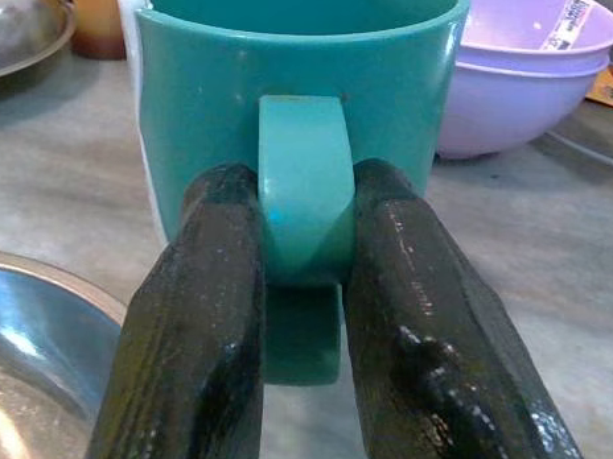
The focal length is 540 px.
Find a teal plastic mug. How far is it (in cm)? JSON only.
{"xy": [299, 65], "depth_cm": 9.1}
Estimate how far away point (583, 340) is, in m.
0.18
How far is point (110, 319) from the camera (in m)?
0.13
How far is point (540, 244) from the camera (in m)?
0.23
